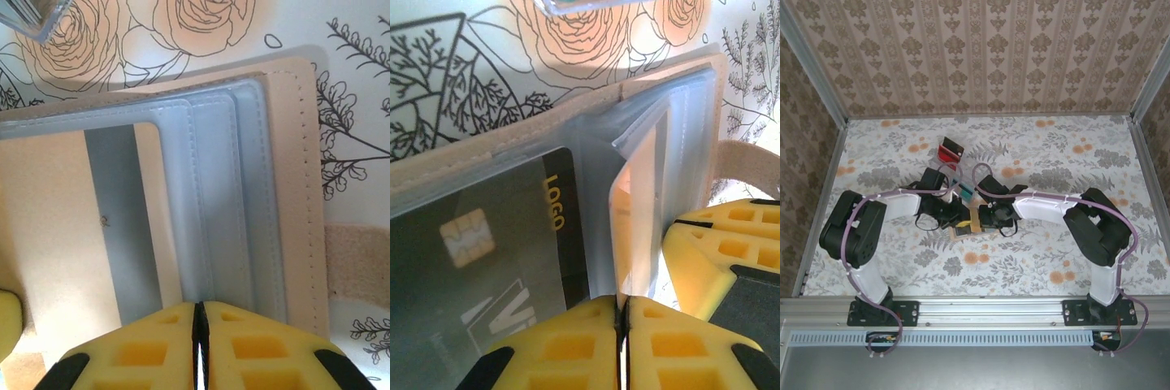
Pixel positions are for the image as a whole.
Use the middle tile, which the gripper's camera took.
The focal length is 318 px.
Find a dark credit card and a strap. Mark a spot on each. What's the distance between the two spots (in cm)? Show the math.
Dark credit card: pixel (475, 252), depth: about 6.5 cm
Strap: pixel (760, 166), depth: about 13.9 cm
Difference in the image plane: about 9.6 cm
Depth difference = 13.9 - 6.5 = 7.4 cm
Distance = sqrt(difference in the image plane^2 + depth difference^2) = sqrt(9.6^2 + 7.4^2) = 12.1 cm
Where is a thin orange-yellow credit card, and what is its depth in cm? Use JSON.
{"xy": [623, 223], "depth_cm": 8.8}
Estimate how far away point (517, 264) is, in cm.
7.4
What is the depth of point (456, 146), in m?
0.06
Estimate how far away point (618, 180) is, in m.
0.08
